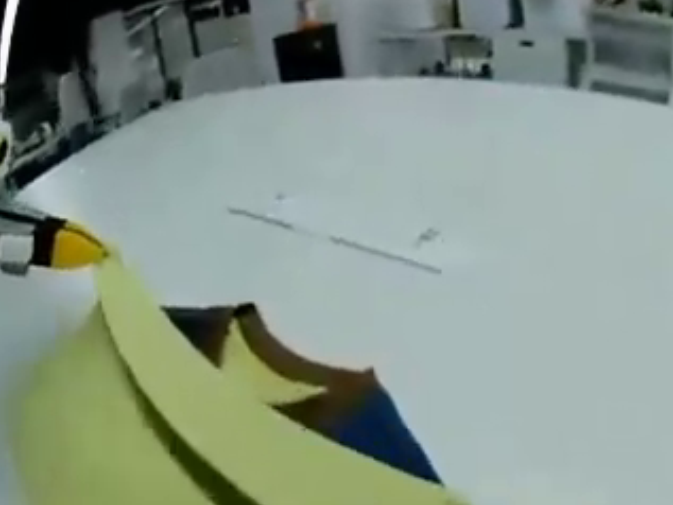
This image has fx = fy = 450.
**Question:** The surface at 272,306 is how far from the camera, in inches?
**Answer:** 12.4 inches

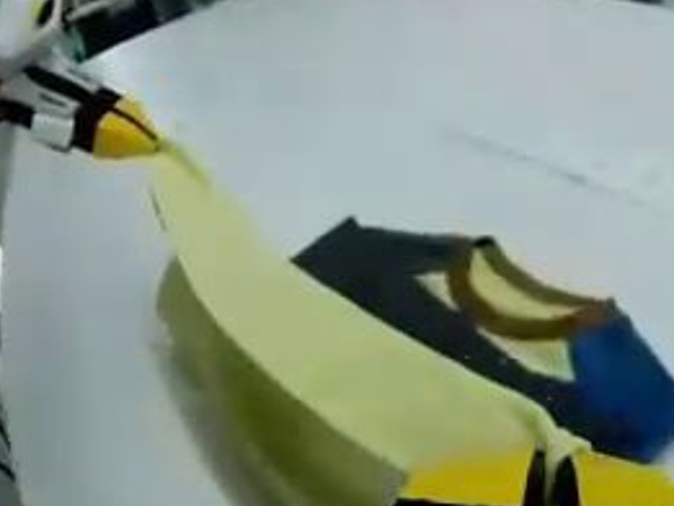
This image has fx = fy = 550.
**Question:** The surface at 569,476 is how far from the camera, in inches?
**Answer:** 3.5 inches

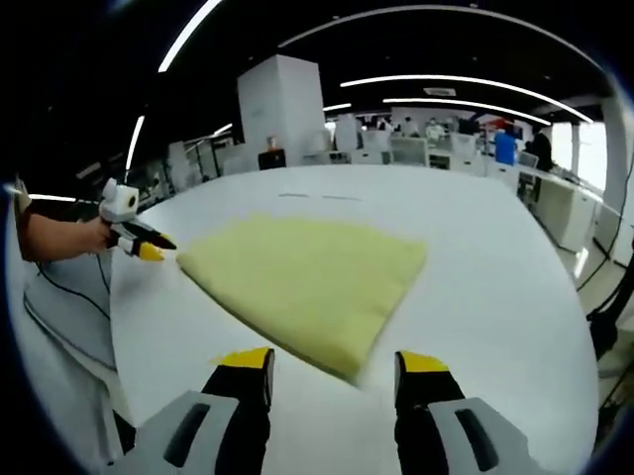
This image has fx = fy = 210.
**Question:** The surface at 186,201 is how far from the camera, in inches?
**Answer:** 36.7 inches

